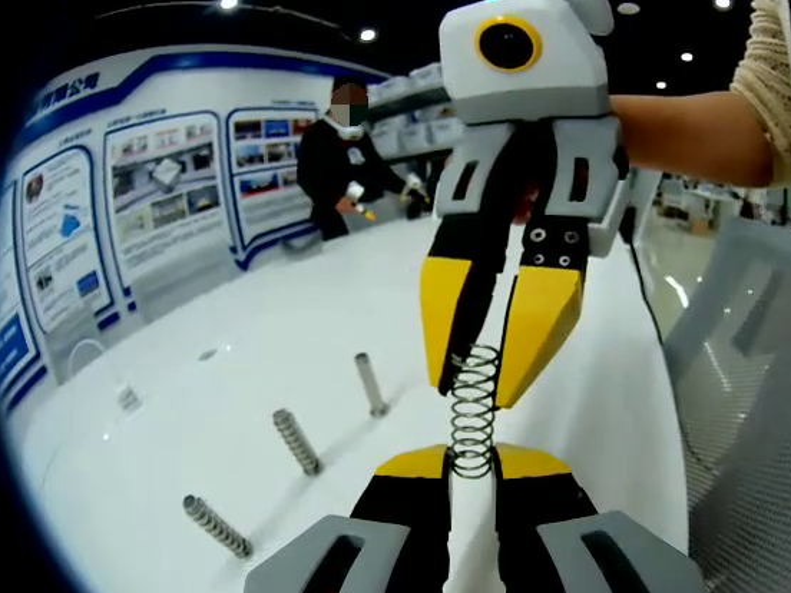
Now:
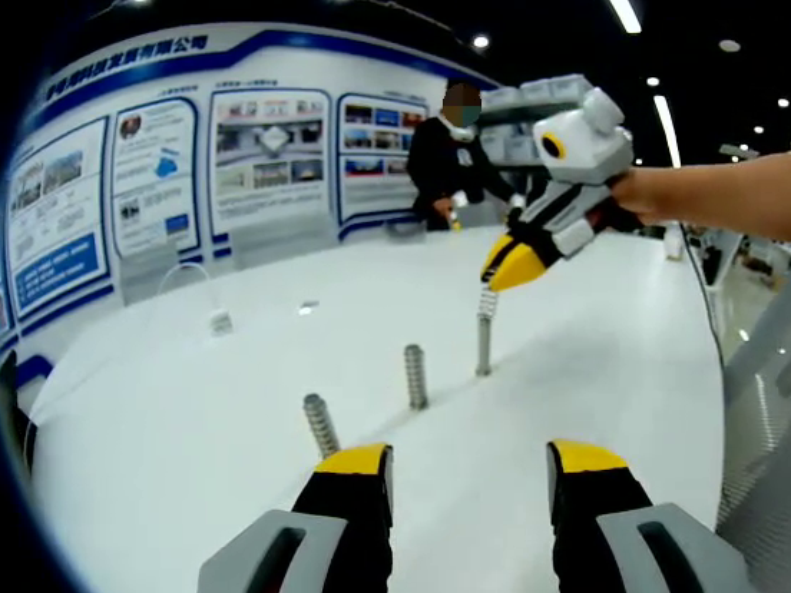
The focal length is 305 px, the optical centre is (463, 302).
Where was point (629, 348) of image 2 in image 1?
hidden
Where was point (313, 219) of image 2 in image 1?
[215, 250]
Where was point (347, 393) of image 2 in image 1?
[244, 464]
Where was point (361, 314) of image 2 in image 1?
[254, 358]
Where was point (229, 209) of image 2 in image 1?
[135, 256]
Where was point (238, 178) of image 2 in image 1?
[138, 221]
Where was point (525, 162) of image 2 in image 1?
[420, 150]
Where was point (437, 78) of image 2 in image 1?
[324, 78]
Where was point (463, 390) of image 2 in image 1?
[362, 436]
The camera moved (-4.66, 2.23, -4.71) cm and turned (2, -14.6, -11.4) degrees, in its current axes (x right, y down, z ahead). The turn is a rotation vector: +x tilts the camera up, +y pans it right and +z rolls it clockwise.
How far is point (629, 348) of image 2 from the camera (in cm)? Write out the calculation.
In image 1: hidden, so can't triangulate
Depth by eye ≈ 32.9 cm
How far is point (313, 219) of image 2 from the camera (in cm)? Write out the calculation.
In image 1: (215, 250)
Lens distortion: too large to triangulate
Depth by eye ≈ 104.5 cm
